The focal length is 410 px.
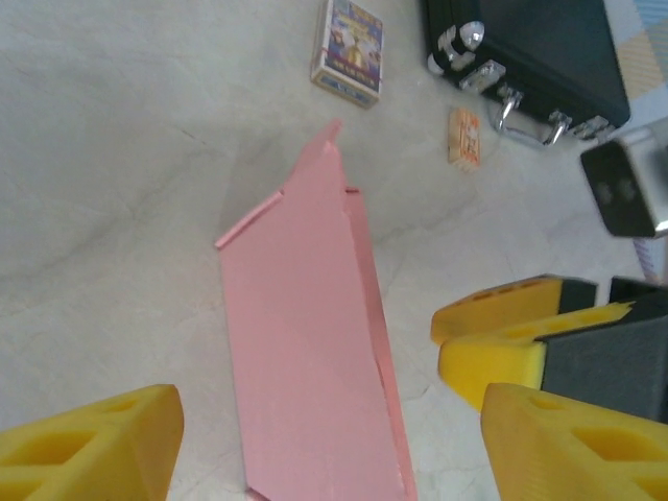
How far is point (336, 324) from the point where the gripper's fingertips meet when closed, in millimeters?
57

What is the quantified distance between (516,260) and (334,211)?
334 millimetres

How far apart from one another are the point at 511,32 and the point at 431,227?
21.0 centimetres

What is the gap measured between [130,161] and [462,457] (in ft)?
1.059

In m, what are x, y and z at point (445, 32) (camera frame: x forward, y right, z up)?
(0.391, 0.113, 0.211)

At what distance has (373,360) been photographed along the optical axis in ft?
0.435

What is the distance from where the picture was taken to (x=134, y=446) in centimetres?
7.3

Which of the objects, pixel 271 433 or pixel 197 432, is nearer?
pixel 271 433

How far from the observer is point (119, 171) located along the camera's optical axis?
24.1cm

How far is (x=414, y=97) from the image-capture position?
400 millimetres

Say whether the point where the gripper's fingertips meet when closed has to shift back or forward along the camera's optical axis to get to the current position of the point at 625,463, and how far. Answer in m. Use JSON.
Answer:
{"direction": "back", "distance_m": 0.034}

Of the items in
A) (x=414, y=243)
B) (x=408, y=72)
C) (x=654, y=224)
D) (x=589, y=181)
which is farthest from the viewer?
(x=408, y=72)

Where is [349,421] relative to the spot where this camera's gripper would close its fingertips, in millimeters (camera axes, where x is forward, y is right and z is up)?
(53, 7, -25)

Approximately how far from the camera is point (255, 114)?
30.0cm

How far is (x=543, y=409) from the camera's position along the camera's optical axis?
76 millimetres

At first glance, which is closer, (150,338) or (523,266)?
(150,338)

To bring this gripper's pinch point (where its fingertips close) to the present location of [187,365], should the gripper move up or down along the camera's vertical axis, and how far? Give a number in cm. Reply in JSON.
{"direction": "down", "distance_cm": 3.0}

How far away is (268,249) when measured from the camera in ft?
0.646

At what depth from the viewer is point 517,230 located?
434 millimetres

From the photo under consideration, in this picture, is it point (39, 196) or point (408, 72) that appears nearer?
point (39, 196)

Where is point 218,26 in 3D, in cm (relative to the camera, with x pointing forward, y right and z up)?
(30.3, -8.1, 16.8)

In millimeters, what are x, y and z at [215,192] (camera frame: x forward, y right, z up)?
(270, -74, 39)

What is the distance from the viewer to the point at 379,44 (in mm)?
364

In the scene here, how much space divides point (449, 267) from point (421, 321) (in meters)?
0.063

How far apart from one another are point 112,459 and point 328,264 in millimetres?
97

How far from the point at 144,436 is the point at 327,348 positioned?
86 millimetres

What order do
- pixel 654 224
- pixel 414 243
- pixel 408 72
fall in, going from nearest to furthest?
pixel 654 224 < pixel 414 243 < pixel 408 72
